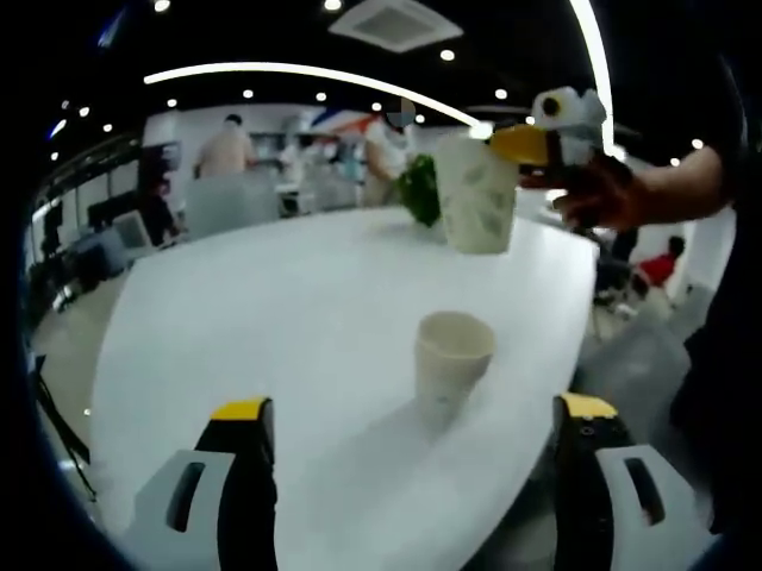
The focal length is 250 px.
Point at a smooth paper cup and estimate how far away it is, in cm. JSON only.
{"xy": [451, 361], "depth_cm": 19.7}
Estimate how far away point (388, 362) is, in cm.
33.9
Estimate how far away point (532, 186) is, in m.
0.227
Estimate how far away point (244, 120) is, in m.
3.257
